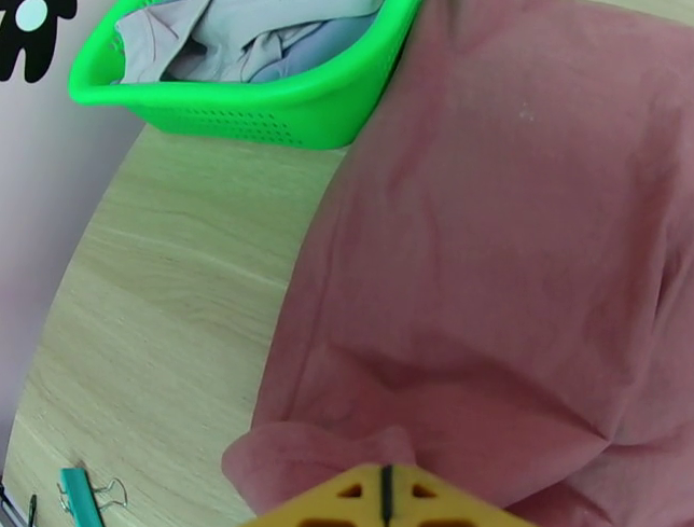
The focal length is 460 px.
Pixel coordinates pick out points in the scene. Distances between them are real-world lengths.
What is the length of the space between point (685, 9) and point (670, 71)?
5.54 inches

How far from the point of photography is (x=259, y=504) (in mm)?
190

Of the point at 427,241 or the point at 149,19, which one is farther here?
the point at 149,19

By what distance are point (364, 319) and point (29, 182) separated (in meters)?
0.315

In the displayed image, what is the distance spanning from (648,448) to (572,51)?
257 millimetres

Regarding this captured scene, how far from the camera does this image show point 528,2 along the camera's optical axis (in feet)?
0.921

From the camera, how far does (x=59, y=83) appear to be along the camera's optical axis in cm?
30.7

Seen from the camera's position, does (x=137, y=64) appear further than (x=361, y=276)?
Yes

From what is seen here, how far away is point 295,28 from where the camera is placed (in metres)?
0.252

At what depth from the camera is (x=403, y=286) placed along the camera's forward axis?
0.763ft

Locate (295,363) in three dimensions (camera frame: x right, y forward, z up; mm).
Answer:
(-27, 234, -52)

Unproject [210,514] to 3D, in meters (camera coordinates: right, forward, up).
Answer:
(-0.081, 0.221, -0.143)

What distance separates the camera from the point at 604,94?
0.242 metres

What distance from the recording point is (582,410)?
0.603 feet

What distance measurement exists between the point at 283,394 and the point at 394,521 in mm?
168

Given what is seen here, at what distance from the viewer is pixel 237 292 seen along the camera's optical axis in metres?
0.269

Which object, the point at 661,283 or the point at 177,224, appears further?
the point at 177,224
